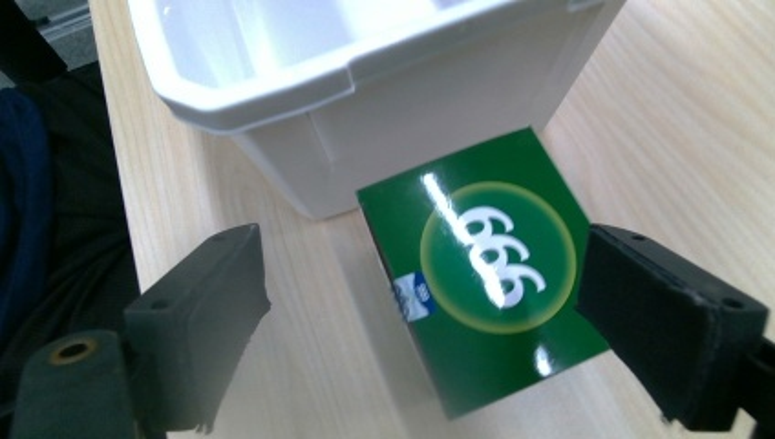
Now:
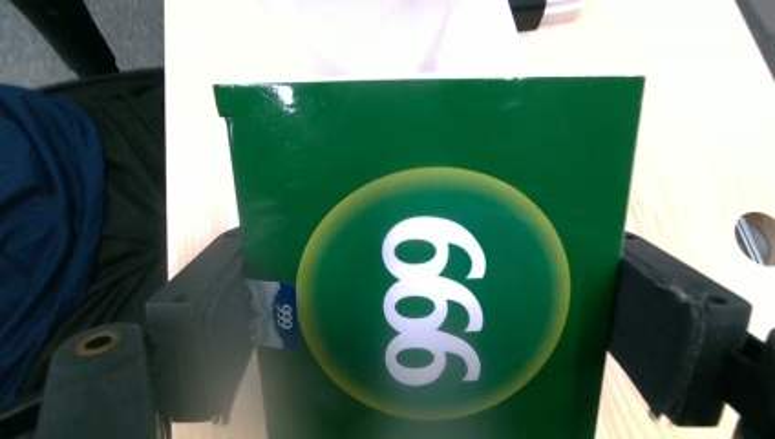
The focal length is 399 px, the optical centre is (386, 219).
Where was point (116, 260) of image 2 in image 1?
[79, 240]
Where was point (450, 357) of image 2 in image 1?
moved
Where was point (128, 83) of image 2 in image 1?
[78, 77]
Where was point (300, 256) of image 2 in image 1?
moved
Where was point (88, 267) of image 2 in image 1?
[43, 250]
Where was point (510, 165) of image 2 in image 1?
moved
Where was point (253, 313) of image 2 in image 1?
moved
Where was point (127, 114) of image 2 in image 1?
[68, 85]
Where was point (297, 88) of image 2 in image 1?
moved
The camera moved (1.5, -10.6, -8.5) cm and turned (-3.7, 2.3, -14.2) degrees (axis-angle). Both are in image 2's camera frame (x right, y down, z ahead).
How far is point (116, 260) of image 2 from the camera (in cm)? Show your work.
Match in image 1: (79, 240)
Lens distortion: small
With the camera's turn undone = (79, 240) rotated by (3.7, -2.3, 14.2) degrees = (59, 134)
Disparity in y = 134 - 260 = -126 px
Pixels from centre = 134 - 219 = -85 px
Depth = (focal length * move down - pixels from centre * move ahead) / disparity = (399 * (-10.6) - (-85) * (-8.5)) / (-126) = (-4229.4 - 722.5) / (-126) = -4951.9 / (-126) = 39.3 cm
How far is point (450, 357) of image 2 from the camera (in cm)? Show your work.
Match in image 1: it moved, so can't triangulate
Depth by eye: about 8.0 cm
